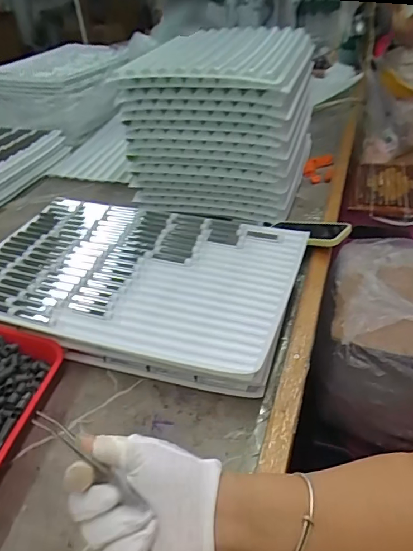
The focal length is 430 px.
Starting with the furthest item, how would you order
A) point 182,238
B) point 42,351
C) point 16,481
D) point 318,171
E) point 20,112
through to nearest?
point 20,112 > point 318,171 > point 182,238 > point 42,351 > point 16,481

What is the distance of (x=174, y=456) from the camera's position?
0.985 ft

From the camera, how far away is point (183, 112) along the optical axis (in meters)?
0.76

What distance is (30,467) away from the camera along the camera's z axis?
1.550ft

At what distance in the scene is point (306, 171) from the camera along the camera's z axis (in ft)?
3.33

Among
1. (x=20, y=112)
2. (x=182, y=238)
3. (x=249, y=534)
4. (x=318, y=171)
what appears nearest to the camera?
(x=249, y=534)

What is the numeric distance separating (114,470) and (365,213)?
46.32 inches

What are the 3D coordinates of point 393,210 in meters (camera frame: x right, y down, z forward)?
(0.559, -0.195, 1.278)

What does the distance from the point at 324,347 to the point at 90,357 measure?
58.8 cm

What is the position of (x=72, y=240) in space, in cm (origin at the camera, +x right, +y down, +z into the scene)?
(-22.4, -5.9, 71.4)

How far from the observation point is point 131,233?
71.9cm

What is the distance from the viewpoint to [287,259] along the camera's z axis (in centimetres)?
65.8

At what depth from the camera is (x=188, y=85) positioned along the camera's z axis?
2.430 ft

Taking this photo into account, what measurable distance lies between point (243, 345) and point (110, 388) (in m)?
0.18

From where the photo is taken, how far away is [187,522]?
0.920ft

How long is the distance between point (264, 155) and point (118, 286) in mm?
359

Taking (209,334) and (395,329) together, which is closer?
(209,334)

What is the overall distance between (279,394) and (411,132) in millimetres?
1691

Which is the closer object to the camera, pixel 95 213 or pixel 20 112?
pixel 95 213

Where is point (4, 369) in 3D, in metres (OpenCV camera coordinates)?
(-0.242, 0.112, 0.512)

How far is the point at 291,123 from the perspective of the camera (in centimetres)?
73.6

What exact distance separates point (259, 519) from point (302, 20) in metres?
1.80

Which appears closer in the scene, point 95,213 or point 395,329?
point 95,213
